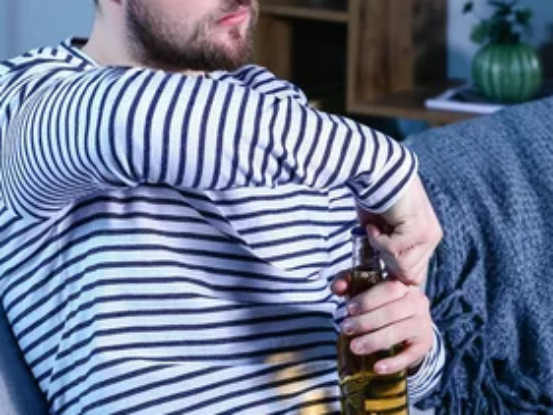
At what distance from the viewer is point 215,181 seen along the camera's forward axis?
1473 mm

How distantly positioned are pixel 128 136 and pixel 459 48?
2491mm

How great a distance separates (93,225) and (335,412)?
0.90 feet

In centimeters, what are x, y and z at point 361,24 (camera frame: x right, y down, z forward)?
(16, -36, 365)

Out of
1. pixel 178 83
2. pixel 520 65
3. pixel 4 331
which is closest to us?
pixel 178 83

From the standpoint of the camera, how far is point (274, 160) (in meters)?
1.46

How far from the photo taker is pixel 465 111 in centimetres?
355

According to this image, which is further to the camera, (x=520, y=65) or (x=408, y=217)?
(x=520, y=65)

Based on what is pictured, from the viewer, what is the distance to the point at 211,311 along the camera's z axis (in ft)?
5.26

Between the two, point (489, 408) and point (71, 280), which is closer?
point (71, 280)

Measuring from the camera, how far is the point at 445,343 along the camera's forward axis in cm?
208

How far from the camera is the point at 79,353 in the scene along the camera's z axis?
1.61 meters

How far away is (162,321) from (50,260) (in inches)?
4.9

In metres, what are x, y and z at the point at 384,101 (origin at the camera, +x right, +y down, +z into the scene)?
(0.21, -0.21, 3.70)

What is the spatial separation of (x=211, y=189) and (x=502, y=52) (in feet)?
6.88

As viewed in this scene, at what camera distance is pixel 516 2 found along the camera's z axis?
364cm

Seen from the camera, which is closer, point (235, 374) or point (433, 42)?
point (235, 374)

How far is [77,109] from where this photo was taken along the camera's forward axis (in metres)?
1.48

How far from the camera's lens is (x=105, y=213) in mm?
1587

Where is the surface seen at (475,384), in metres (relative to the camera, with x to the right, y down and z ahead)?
(0.22, 0.20, 2.08)

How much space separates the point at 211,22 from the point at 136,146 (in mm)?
238

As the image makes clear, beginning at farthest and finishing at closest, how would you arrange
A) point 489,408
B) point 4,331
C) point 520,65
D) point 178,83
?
1. point 520,65
2. point 489,408
3. point 4,331
4. point 178,83

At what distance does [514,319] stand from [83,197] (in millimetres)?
715
